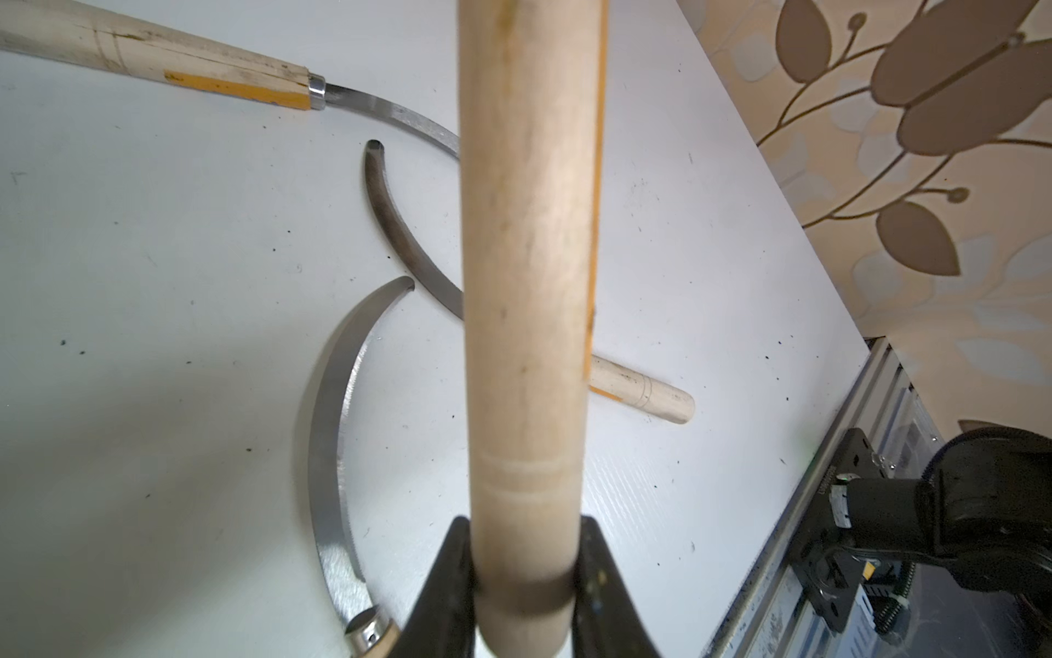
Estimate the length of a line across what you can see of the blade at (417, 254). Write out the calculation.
Physical size ≈ 10.5 cm
Edge pixels: (364, 155), (448, 310)
Apparent size = √((448 − 364)² + (310 − 155)²) = 176 px
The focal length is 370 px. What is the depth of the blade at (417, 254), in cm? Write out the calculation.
Depth = focal length × physical size ÷ apparent size = 370 × 10.5 ÷ 176 = 22.1 cm
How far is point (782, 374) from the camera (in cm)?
38.0
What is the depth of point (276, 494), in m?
0.165
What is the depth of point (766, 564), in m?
0.296
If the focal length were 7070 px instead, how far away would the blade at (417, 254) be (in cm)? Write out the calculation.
Depth = focal length × physical size ÷ apparent size = 7070 × 10.5 ÷ 176 = 421.8 cm
